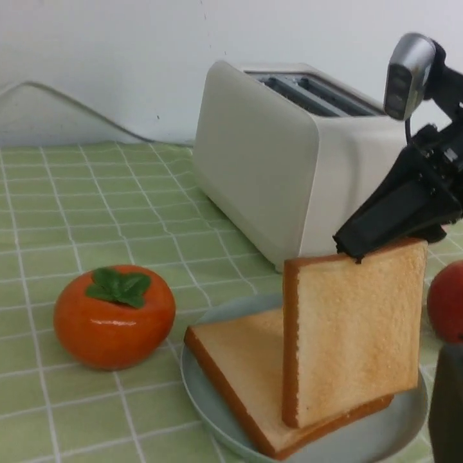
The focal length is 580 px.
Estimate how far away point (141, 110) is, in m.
0.803
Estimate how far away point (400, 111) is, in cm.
43.5
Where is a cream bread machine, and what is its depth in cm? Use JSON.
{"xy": [262, 173], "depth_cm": 55.4}
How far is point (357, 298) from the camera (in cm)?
37.8
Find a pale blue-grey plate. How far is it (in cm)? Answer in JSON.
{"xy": [384, 430], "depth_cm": 42.1}
